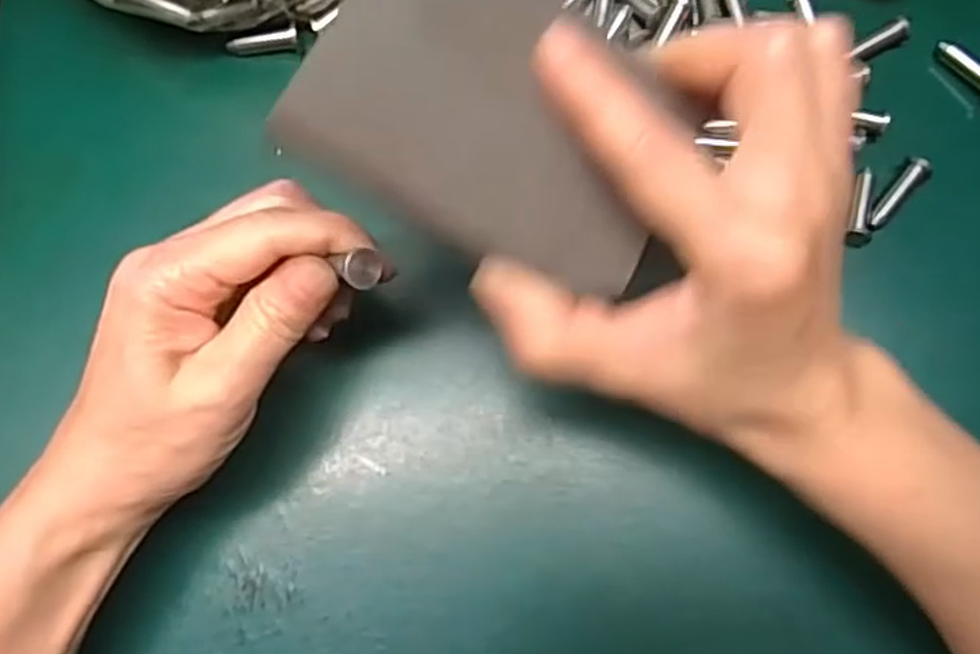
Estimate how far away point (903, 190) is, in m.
0.30
